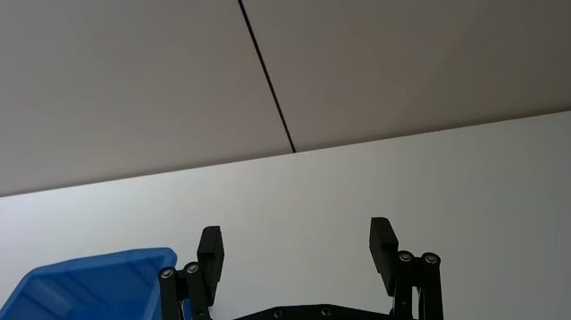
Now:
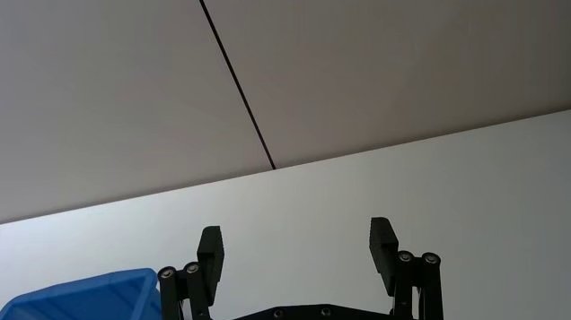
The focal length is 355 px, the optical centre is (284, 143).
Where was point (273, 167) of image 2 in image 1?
[293, 150]
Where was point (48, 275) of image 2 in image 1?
[65, 248]
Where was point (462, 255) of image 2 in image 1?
[493, 251]
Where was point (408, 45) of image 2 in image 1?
[446, 28]
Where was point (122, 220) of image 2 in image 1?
[139, 197]
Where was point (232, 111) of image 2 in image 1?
[255, 91]
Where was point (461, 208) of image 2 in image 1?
[493, 203]
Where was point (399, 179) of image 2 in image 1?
[427, 169]
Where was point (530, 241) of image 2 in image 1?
[568, 242]
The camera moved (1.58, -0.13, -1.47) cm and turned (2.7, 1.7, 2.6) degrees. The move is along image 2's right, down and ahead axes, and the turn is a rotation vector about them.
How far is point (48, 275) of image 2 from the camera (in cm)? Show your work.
Same point in image 1: (65, 248)
Lens distortion: small
Without the rotation = (65, 248) rotated by (-2.7, -1.7, -2.6) degrees = (52, 279)
Disparity in x = 52 - 48 = 4 px, too small to triangulate
Depth ≈ 50.2 cm
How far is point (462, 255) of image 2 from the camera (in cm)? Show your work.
Same point in image 1: (493, 251)
Lens distortion: small
Without the rotation = (493, 251) rotated by (-2.7, -1.7, -2.6) degrees = (487, 258)
Disparity in x = 487 - 462 = 25 px
Pixels from centre = 487 - 284 = 203 px
Depth = (focal length * move right - pixels from centre * move ahead) / disparity = (355 * 1.58 - 203 * (-1.47)) / 25 = (560.9 - (-298.41)) / 25 = 859.31 / 25 = 34.4 cm
